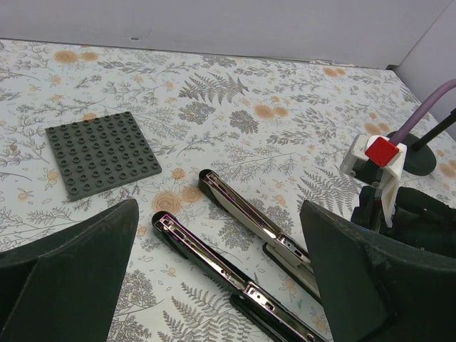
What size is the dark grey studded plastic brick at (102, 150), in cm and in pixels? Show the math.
True span ≈ 12.5 cm
Edges: (59, 165), (144, 137)
Span in the image = √((144 - 59)² + (165 - 137)²) = 89 px
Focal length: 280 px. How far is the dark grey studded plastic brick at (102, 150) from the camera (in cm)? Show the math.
Depth = focal length · true span / span in the image = 280 · 12.5 / 89 = 39.3 cm
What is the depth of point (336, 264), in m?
0.105
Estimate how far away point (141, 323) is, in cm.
30.1
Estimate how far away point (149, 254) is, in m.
0.346
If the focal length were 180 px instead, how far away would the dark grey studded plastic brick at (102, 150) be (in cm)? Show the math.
Depth = focal length · true span / span in the image = 180 · 12.5 / 89 = 25.3 cm
